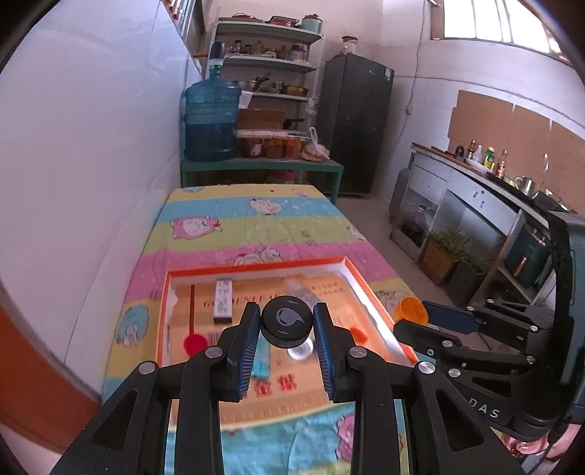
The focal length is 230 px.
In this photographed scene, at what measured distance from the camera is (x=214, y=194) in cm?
65.5

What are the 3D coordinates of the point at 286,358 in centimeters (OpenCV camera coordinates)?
(-0.6, 14.6, 24.5)

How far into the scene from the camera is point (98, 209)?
22.3cm

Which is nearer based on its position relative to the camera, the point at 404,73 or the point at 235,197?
the point at 235,197

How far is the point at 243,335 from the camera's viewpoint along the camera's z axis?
3.32 inches

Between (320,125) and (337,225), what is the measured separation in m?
1.87

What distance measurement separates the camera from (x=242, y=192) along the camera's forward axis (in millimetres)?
682

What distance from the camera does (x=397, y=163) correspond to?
209.4cm

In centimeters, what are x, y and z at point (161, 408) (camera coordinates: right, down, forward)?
(-4.2, 5.5, 4.8)

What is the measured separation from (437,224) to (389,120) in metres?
1.47

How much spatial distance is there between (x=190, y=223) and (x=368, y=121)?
2.06m

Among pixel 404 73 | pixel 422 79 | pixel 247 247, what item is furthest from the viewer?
pixel 404 73

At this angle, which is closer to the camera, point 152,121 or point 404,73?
point 152,121

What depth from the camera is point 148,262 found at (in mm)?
357

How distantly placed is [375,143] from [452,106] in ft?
3.04

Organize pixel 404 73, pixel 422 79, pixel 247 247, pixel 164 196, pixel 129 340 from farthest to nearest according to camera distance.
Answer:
pixel 404 73 → pixel 422 79 → pixel 164 196 → pixel 247 247 → pixel 129 340

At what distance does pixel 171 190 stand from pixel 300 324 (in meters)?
0.77

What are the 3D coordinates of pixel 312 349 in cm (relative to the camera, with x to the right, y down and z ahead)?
(2.5, 13.6, 25.2)

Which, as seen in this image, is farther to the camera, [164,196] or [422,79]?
[422,79]

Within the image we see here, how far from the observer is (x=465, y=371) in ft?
0.26

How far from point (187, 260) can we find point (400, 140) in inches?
92.13

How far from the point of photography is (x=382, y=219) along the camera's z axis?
6.470ft

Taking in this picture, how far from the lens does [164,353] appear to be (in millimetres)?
208
